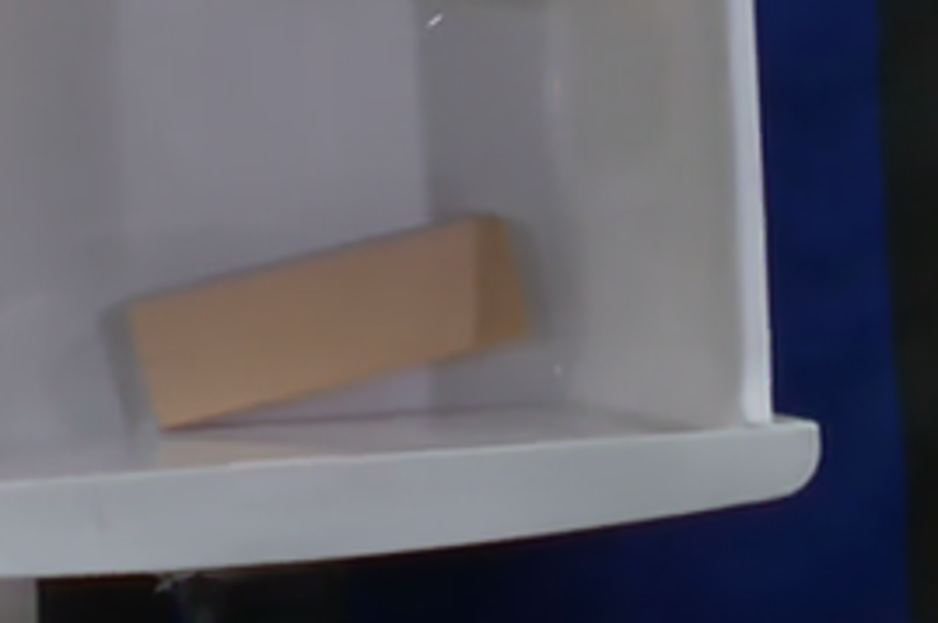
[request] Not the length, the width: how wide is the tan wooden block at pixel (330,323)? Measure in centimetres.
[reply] Approx. 2.7 centimetres.
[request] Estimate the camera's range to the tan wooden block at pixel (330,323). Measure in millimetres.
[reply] Approx. 318 millimetres.
